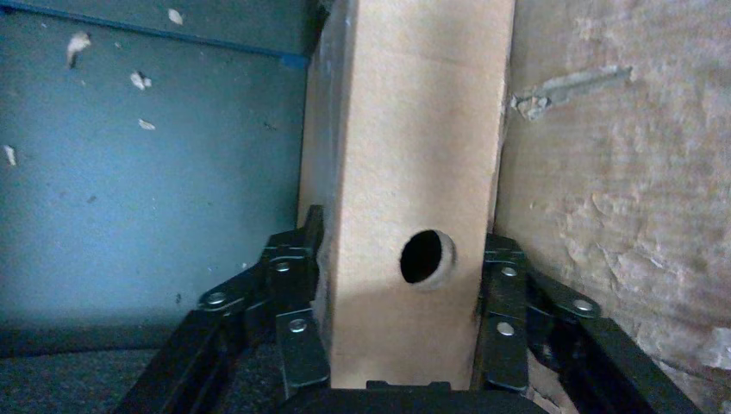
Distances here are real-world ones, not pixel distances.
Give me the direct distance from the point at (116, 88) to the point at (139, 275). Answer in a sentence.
It's about 11.7 centimetres.
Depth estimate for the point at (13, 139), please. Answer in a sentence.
Its depth is about 21.4 centimetres.
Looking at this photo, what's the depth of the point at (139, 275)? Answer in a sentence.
Its depth is about 24.3 centimetres.
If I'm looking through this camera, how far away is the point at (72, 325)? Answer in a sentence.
I'd say 23.5 centimetres.
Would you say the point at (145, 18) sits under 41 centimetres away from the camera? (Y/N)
Y
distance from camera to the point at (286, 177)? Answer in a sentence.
The depth is 26.3 centimetres.
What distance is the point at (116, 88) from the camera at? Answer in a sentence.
That's 22.5 centimetres.
